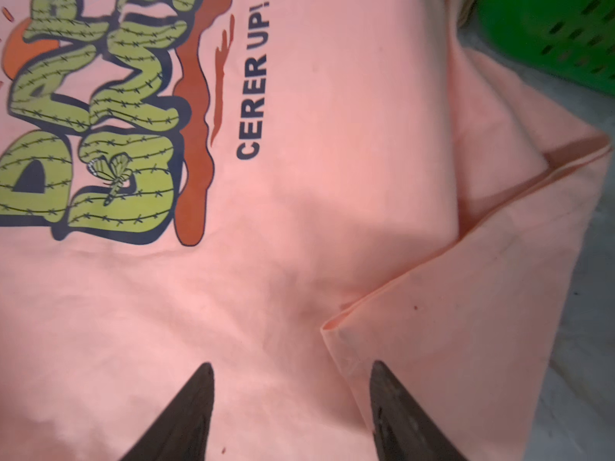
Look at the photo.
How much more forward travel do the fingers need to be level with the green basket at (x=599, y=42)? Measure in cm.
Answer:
6.8
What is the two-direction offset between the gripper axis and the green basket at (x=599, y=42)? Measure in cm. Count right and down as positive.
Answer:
(13.1, -10.4)
